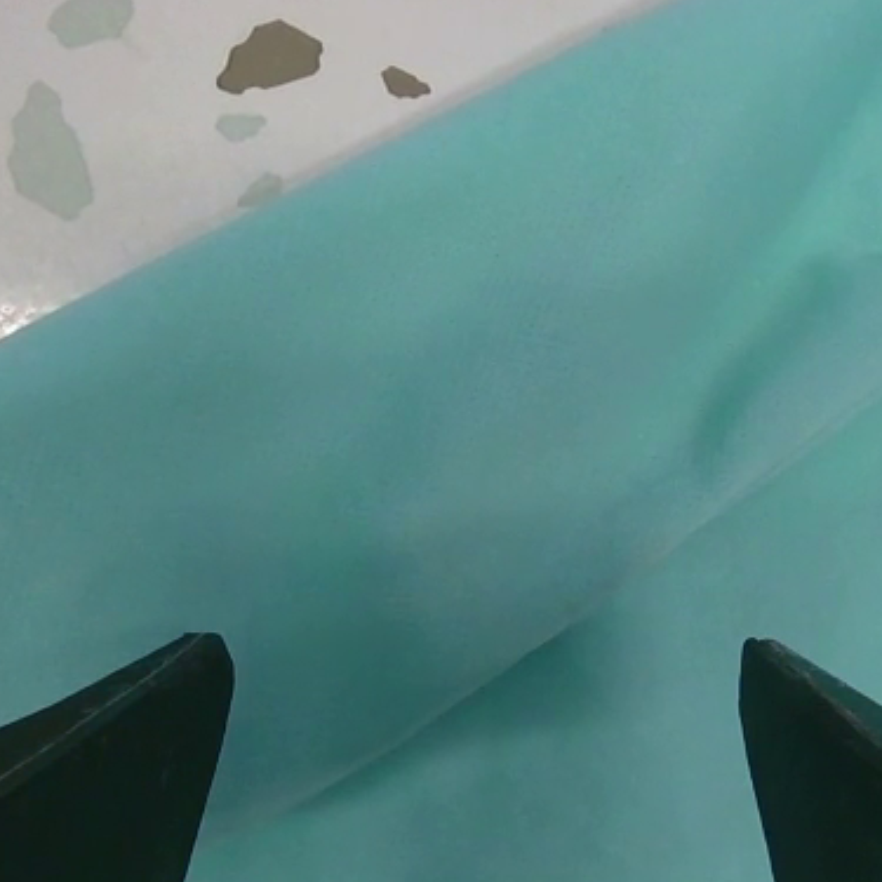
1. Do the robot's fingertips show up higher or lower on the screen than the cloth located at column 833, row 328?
lower
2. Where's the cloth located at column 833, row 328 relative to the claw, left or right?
right
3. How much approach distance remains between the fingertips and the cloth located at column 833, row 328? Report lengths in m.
0.069
